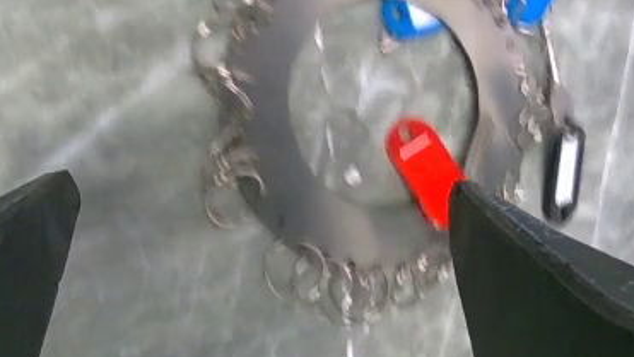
> If you cut the picture in two and binned the half with the red key at column 417, row 151, which half, right or left, did you bin?
right
> Should a hand pushing the red key at column 417, row 151 toward the gripper rest on its left side, camera's view?
no
